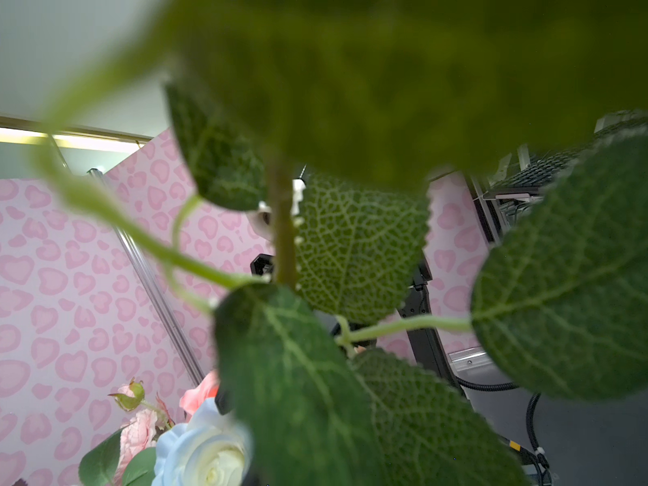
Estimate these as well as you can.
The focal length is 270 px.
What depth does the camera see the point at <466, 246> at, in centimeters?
around 75.2 cm
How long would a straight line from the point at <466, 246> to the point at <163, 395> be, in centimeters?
around 98.5 cm
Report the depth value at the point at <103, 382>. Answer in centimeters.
around 66.8 cm
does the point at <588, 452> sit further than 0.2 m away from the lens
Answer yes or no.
yes
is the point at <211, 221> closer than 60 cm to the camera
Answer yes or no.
no
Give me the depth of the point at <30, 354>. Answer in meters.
around 0.549 m
